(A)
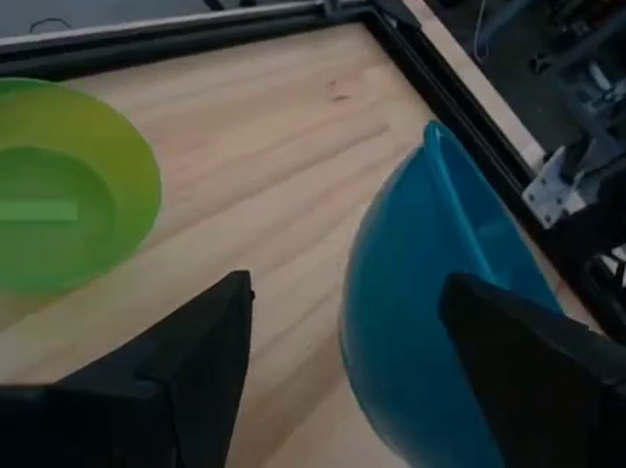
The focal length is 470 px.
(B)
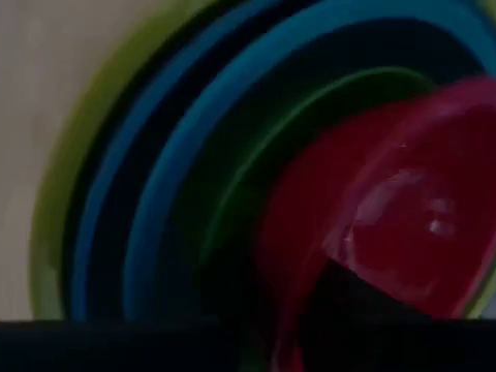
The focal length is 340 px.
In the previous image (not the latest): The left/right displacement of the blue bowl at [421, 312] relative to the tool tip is 0.018 meters to the right.
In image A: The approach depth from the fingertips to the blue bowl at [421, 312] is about 0.011 meters.
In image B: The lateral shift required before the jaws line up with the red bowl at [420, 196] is 0.064 meters to the right.
